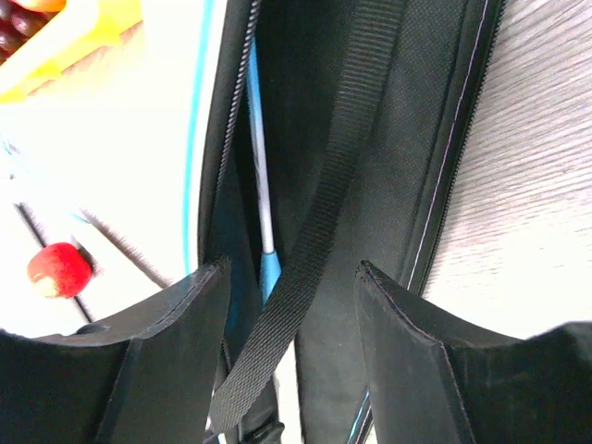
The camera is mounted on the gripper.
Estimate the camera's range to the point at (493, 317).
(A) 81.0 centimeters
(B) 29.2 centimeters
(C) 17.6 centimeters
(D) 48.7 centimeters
C
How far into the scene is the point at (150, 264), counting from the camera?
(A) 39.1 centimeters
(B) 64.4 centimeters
A
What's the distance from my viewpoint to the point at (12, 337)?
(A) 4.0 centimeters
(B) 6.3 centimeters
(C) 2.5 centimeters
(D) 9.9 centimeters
A
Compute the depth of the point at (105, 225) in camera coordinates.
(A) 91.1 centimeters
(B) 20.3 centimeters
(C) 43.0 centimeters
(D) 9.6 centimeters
C
